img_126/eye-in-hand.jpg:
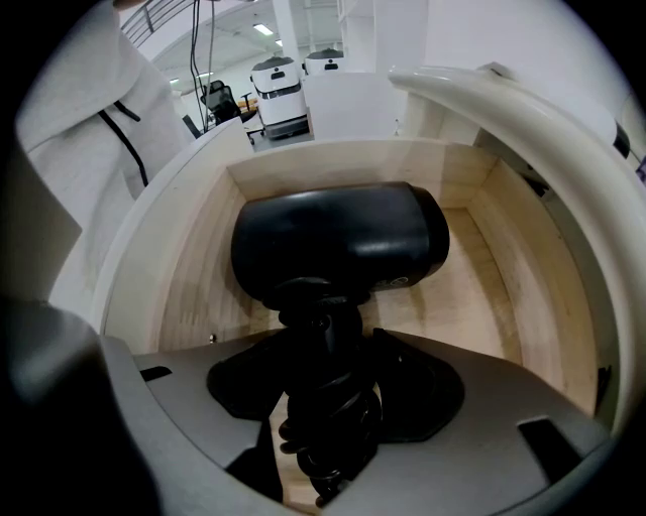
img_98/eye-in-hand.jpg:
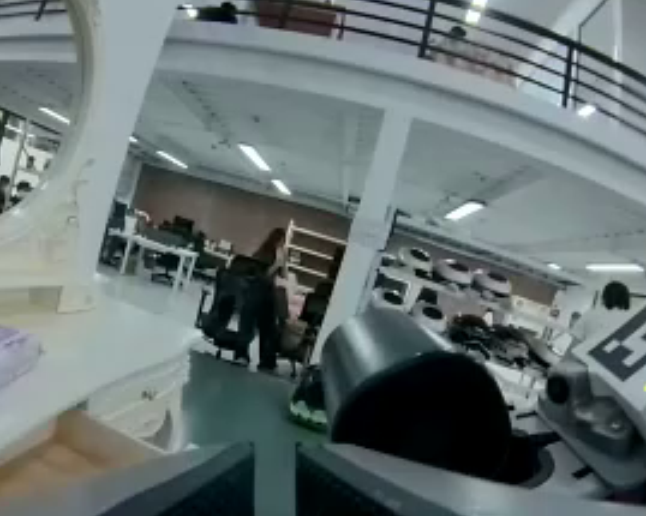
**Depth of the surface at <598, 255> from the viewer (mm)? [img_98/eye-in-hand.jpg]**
Maybe 4263 mm.

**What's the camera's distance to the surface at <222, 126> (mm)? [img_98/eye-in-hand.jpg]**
I'd say 4256 mm.

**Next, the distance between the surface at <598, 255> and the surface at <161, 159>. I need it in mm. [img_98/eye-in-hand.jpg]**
My estimate is 6422 mm.

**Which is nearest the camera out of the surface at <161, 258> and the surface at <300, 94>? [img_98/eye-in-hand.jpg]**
The surface at <300, 94> is closest.

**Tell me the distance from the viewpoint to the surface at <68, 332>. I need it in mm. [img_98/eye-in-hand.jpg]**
Looks like 679 mm.

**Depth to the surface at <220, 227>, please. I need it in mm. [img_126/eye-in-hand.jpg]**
95 mm or so.

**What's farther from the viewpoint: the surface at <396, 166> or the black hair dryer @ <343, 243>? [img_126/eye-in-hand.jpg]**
The surface at <396, 166>.

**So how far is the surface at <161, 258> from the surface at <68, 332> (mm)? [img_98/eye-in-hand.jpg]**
About 4720 mm apart.

